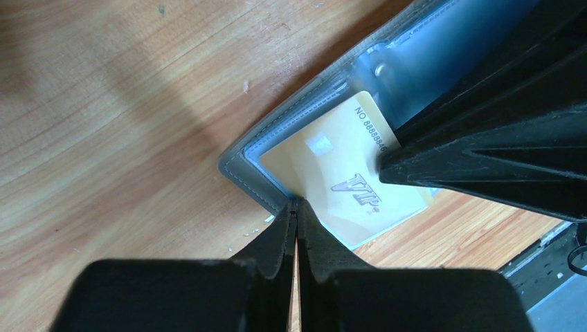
1. Should the jaws be shifted right to match up with the card holder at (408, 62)?
yep
2. How far do the arm's fingertips sit from the tan credit card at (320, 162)?
My estimate: 1.1 inches.
3. Robot self-check: advance 2.2 inches in gripper direction; still short of the card holder?
nope
